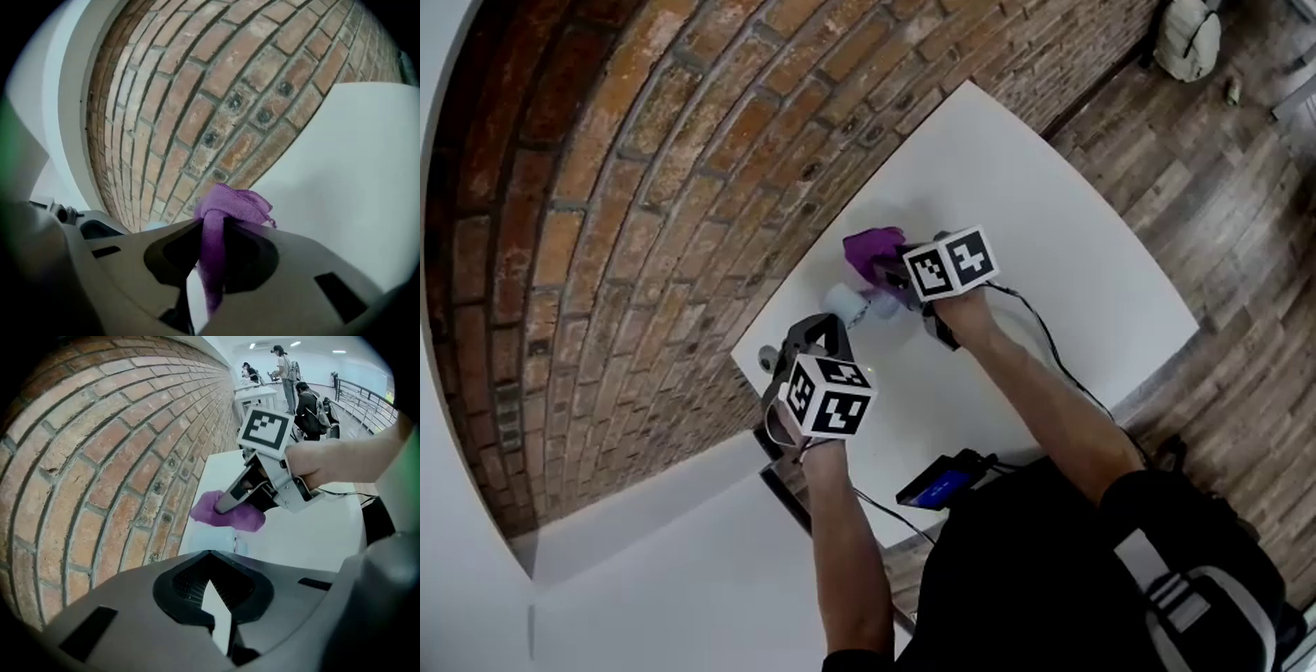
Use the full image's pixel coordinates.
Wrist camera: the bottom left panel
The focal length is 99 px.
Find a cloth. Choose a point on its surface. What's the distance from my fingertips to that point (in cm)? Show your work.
Where the fingertips would meet: pixel (216, 548), depth: about 11.0 cm
Cloth: pixel (226, 514), depth: about 18.7 cm
Forward = object depth - fingertip depth = 18.7 - 11.0 = 7.7 cm
Right of the fingertips: about 2.5 cm
Down from the fingertips: about -3.3 cm
Distance = sqrt(forward^2 + right^2 + down^2) = sqrt(7.7^2 + 2.5^2 + (-3.3)^2) = 8.7 cm
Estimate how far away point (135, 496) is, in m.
0.201
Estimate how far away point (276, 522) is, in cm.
26.2
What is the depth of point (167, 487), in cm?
28.3
